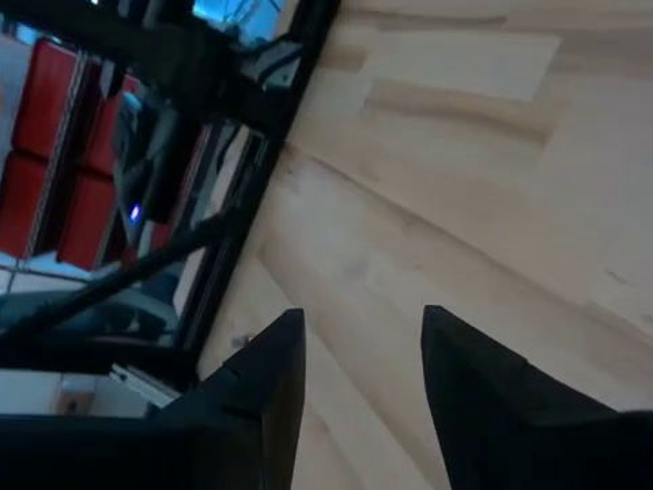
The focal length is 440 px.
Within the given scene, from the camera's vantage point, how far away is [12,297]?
1.461 m

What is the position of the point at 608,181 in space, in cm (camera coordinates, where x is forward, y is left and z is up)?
(22.5, -14.3, 3.2)

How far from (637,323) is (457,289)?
10.2 cm

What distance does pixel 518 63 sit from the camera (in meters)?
0.286

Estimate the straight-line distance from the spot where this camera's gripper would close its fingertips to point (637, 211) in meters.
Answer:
0.176

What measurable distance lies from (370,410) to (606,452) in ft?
0.968

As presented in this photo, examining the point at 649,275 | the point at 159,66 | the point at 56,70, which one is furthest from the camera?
the point at 56,70

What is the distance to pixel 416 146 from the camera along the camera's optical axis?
348 mm

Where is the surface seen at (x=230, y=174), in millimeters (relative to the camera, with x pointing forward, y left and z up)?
(650, 141, 103)

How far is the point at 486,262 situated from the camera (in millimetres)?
273

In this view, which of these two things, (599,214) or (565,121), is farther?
(565,121)

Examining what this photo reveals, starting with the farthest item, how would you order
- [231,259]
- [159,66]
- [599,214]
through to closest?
[231,259]
[159,66]
[599,214]

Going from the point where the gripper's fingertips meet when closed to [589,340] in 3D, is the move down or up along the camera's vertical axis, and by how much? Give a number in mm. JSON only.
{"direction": "down", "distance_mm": 27}

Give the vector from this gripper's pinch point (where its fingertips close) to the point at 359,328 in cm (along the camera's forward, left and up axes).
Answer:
(24.4, -1.8, -4.7)

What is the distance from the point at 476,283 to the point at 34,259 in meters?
2.668

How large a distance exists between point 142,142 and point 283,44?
468 mm

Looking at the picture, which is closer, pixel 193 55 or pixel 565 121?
pixel 565 121

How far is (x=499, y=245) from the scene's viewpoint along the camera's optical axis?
0.879 ft

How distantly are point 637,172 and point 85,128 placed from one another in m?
2.488

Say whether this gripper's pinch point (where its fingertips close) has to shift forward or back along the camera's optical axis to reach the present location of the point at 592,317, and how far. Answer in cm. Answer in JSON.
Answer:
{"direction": "forward", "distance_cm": 10.8}

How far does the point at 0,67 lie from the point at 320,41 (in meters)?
2.160

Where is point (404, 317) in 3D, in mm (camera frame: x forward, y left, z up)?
(318, -56, -52)

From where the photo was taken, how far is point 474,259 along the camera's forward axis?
0.281 meters

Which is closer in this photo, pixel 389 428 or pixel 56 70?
pixel 389 428

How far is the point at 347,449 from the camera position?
1.097 ft

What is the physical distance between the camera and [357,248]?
1.248ft

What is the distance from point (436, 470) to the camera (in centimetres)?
26.8
